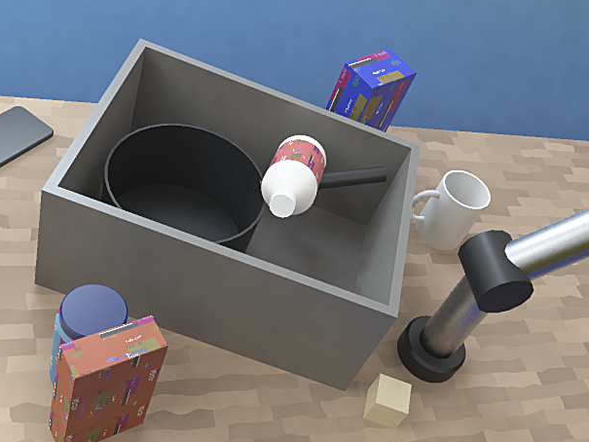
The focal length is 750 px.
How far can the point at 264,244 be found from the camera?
104.7 cm

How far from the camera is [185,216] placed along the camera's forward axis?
103.3 cm

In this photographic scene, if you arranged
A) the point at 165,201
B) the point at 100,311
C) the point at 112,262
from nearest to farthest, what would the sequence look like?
the point at 100,311 → the point at 112,262 → the point at 165,201

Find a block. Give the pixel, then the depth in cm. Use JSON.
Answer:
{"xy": [387, 401], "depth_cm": 89.4}

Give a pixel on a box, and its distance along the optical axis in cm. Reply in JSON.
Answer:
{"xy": [105, 383], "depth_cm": 70.2}

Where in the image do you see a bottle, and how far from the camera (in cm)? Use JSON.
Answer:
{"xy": [294, 176], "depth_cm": 90.2}

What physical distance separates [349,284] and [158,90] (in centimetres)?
37.6

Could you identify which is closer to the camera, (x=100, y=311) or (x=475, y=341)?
(x=100, y=311)

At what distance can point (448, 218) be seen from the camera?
1.103 metres

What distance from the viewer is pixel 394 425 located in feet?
3.005

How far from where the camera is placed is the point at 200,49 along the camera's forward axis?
4.513ft

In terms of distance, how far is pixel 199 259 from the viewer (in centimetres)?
81.1

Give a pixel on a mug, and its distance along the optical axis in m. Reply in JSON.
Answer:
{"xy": [448, 213], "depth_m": 1.098}

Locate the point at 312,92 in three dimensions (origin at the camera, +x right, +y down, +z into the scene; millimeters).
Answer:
(38, -260, 1522)

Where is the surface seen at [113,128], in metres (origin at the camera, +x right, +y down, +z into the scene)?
(-0.233, -0.120, 0.969)

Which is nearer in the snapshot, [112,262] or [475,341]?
[112,262]

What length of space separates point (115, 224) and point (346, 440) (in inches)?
14.65

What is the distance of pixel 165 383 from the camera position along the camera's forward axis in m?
0.871

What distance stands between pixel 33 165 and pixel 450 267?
24.27 inches

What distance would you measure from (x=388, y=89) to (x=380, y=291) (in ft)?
1.144

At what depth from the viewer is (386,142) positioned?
1014 mm
